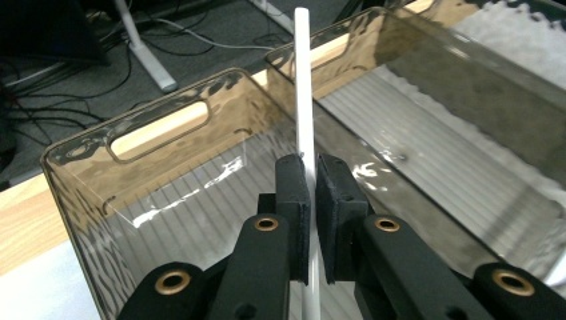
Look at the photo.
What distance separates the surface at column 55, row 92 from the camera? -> Approximately 51 in.
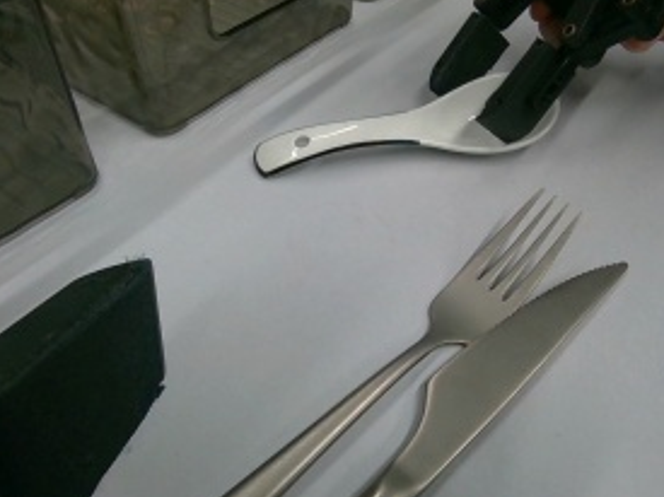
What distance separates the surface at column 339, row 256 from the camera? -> Approximately 8 in.
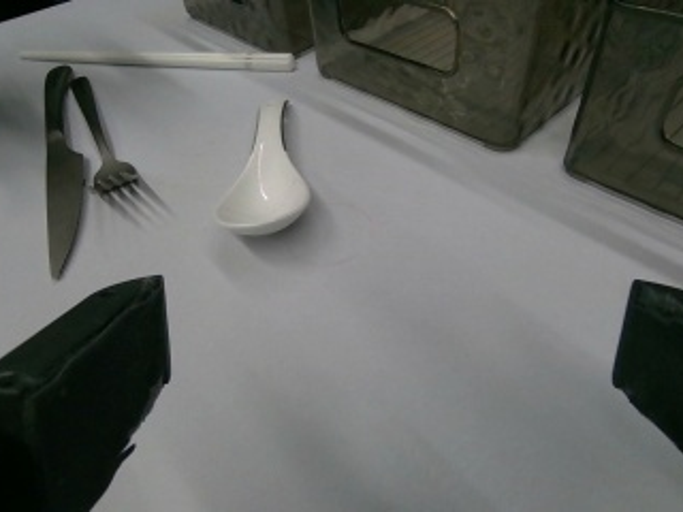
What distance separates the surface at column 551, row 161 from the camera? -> Approximately 9 in.
